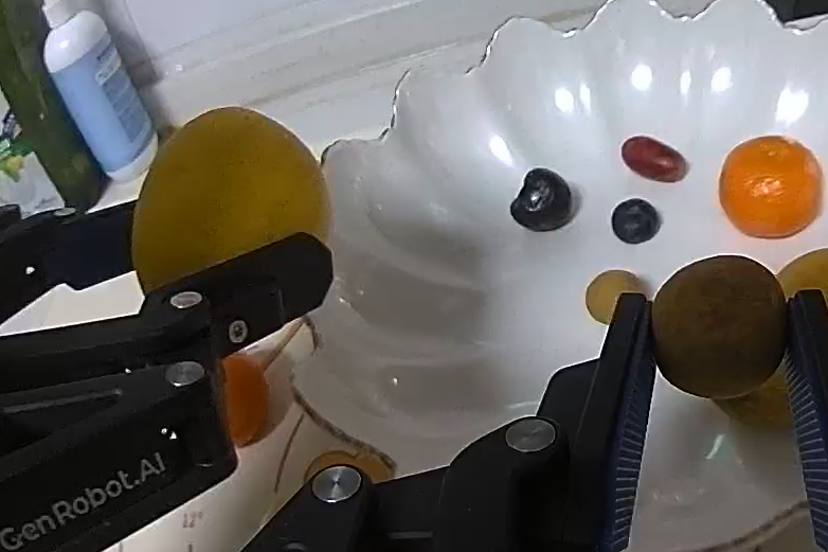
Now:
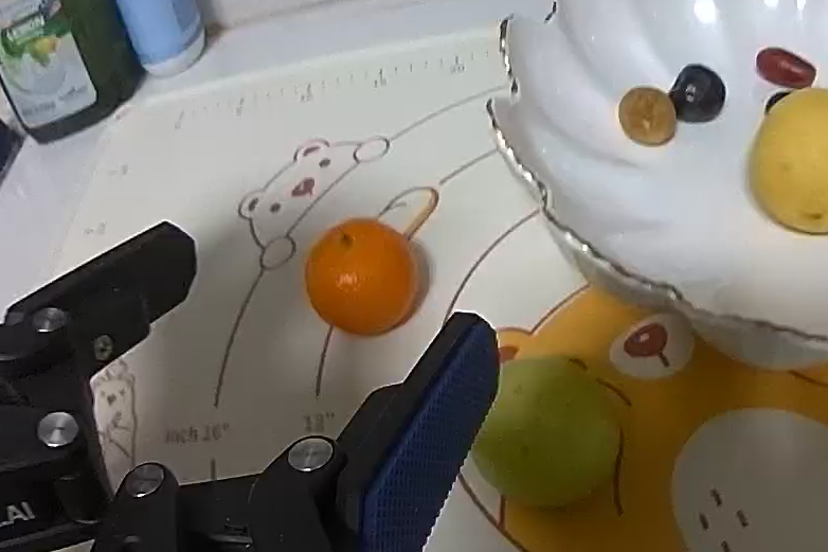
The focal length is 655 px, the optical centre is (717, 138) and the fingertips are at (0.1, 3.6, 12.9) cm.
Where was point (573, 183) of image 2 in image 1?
[363, 338]
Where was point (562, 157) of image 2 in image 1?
[368, 302]
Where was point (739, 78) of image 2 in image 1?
[607, 174]
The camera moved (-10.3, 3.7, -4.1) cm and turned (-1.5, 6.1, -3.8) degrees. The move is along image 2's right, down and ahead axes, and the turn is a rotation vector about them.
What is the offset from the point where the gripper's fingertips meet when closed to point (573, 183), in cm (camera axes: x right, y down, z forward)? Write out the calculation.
Same point in image 1: (363, 338)
Lens distortion: too large to triangulate
Depth by eye ≈ 25.8 cm
Right of the camera = (x - centre x) · depth / focal length = (573 - 717) · 25.8 / 655 = -5.7 cm
Down from the camera = (y - centre y) · depth / focal length = (183 - 138) · 25.8 / 655 = 1.8 cm
Offset = (right, down, depth) - fingertips = (-5.7, 1.8, 25.8) - (0.1, 3.6, 12.9) = (-5.8, -1.8, 12.9) cm
Between the fingers? no
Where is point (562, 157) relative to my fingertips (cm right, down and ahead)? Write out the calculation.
Same point in image 1: (368, 302)
Lens distortion: too large to triangulate
Depth by eye ≈ 26.7 cm
Right of the camera = (x - centre x) · depth / focal length = (562 - 717) · 26.7 / 655 = -6.3 cm
Down from the camera = (y - centre y) · depth / focal length = (157 - 138) · 26.7 / 655 = 0.8 cm
Offset = (right, down, depth) - fingertips = (-6.3, 0.8, 26.7) - (0.1, 3.6, 12.9) = (-6.4, -2.8, 13.8) cm
Between the fingers? no
